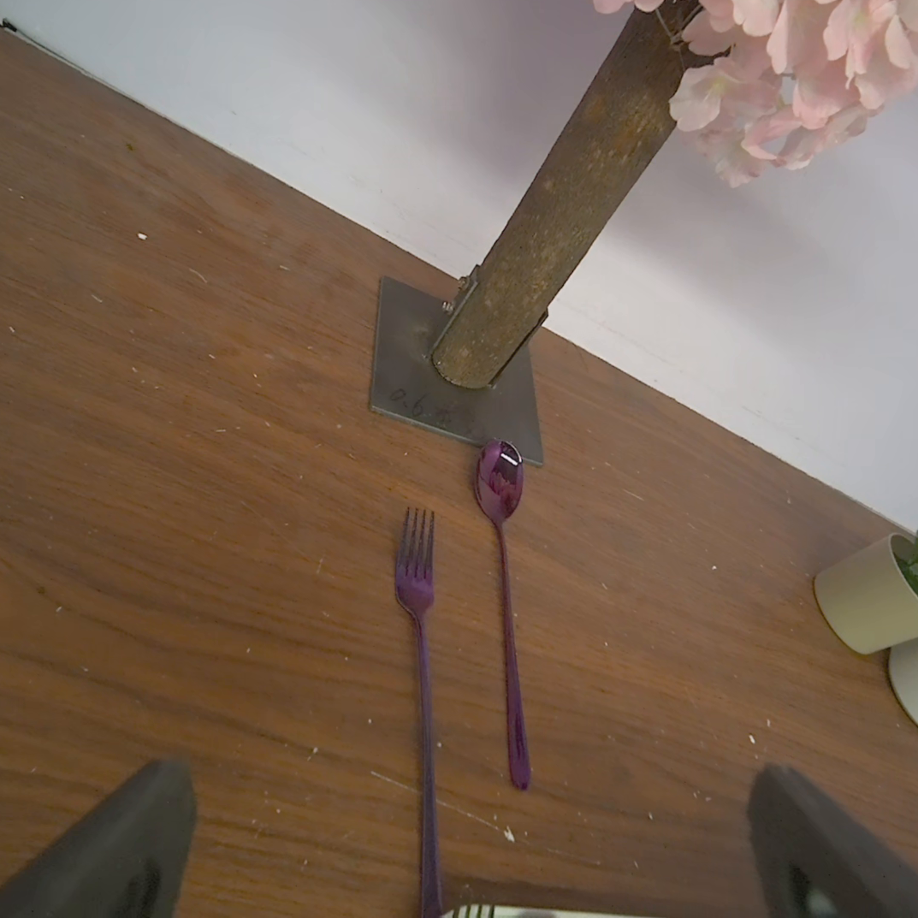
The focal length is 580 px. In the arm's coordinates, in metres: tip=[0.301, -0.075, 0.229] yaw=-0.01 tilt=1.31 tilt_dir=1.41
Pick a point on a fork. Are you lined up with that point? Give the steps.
Fork: pixel (416, 556)
Spot straight below the gripper: below the picture
Offset right in the picture ≈ 0.073 m
Offset up in the picture ≈ 0.189 m
Picture right, in the arm's axes = (cos(yaw), sin(yaw)) = (cos(-0.01), sin(-0.01)) = (1.000, -0.010)
Picture up, in the arm's axes = (-sin(yaw), cos(yaw)) = (0.010, 1.000)
Move = offset right × picture right + offset up × picture up = 0.073 × (1.000, -0.010) + 0.189 × (0.010, 1.000) = (0.075, 0.188) m
Goal = tip + move = (0.301, -0.075) + (0.075, 0.188) = (0.376, 0.113) m
Distance to move = √(0.075² + 0.188²) = 0.202 m
Lined up (within 0.02 m)? 0.202 ≥ 0.02, so no
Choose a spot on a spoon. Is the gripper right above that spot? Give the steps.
Spoon: pixel (501, 477)
Spot straight below the gripper: below the picture
Offset right in the picture ≈ 0.126 m
Offset up in the picture ≈ 0.259 m
Picture right, in the arm's axes = (cos(yaw), sin(yaw)) = (cos(-0.01), sin(-0.01)) = (1.000, -0.010)
Picture up, in the arm's axes = (-sin(yaw), cos(yaw)) = (0.010, 1.000)
Move = offset right × picture right + offset up × picture up = 0.126 × (1.000, -0.010) + 0.259 × (0.010, 1.000) = (0.129, 0.258) m
Goal = tip + move = (0.301, -0.075) + (0.129, 0.258) = (0.430, 0.183) m
Distance to move = √(0.129² + 0.258²) = 0.288 m
Lined up (within 0.02 m)? 0.288 ≥ 0.02, so no
